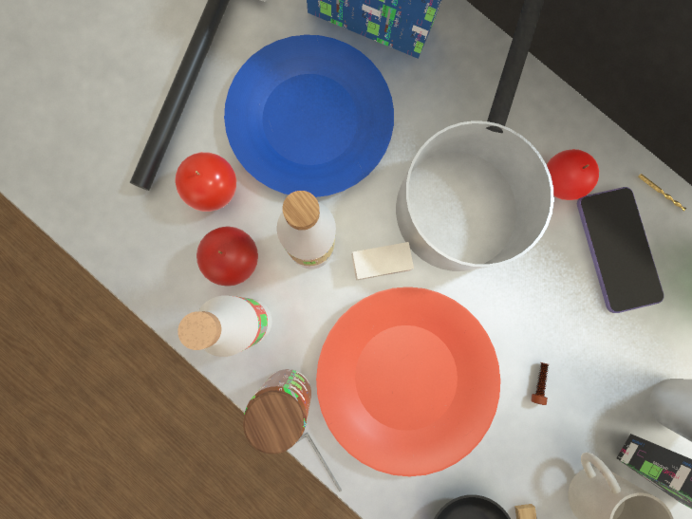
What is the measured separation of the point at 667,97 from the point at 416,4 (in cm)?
48.8

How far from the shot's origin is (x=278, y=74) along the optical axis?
0.615 metres

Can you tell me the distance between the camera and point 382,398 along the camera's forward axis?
1.901 feet

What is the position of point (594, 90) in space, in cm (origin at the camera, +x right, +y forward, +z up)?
(45.5, 83.5, 31.0)

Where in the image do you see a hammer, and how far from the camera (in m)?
(194, 65), 0.597 m

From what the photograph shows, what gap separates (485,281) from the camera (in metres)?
0.604

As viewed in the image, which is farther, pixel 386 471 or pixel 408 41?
pixel 408 41

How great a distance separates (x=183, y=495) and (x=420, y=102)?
141.9cm

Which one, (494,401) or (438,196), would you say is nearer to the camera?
(494,401)

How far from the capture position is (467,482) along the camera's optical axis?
0.577 meters

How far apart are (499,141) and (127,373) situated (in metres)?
1.395

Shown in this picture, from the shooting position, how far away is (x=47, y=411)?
1.468 m

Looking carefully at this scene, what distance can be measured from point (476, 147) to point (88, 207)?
1.681 feet

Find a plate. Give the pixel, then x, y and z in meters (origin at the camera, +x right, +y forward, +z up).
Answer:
(308, 115), at (-0.050, 0.615, 0.195)

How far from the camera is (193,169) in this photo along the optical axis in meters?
0.537

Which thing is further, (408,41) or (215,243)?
(408,41)

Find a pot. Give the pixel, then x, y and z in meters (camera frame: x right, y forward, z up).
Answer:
[480,178], at (0.182, 0.614, 0.109)

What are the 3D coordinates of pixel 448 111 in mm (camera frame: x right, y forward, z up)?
(141, 627, 204)

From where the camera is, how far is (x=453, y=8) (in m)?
0.643

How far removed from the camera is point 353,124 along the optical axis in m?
0.616
